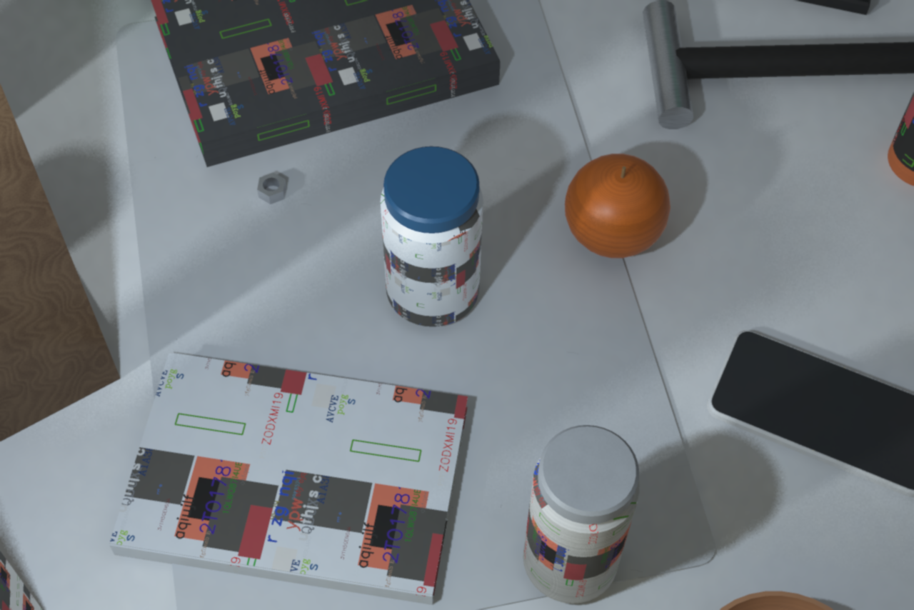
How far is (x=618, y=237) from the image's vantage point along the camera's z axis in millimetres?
962

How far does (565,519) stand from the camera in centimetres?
77.0

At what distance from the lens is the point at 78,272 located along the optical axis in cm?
100.1

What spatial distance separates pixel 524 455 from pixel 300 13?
405mm

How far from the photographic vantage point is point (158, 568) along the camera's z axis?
88.4 centimetres

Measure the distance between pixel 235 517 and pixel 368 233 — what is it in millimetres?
243

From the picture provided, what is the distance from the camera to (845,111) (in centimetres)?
108.6

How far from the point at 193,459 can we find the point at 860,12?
0.65 metres

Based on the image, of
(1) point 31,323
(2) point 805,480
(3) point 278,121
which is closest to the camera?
(1) point 31,323

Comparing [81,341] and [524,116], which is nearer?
[81,341]

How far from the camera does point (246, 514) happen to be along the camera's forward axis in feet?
2.90

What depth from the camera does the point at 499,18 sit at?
44.51 inches

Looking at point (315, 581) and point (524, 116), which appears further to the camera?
point (524, 116)

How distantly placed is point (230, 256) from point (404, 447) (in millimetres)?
206

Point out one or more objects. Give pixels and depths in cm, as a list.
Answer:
- book (294, 478): 89.7 cm
- nut (270, 182): 103.6 cm

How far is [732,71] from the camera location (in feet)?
3.56

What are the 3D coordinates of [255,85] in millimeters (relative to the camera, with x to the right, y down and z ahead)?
(-153, -166, 1055)

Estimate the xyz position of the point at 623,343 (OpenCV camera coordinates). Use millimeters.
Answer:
(116, 27, 971)
